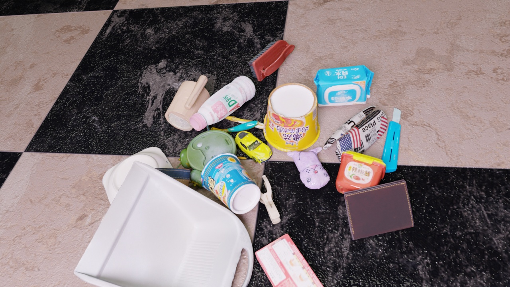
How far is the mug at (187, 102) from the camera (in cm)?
93.2
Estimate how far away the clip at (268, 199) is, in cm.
76.3
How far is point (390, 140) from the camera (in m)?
0.825
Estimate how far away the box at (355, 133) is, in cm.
83.3
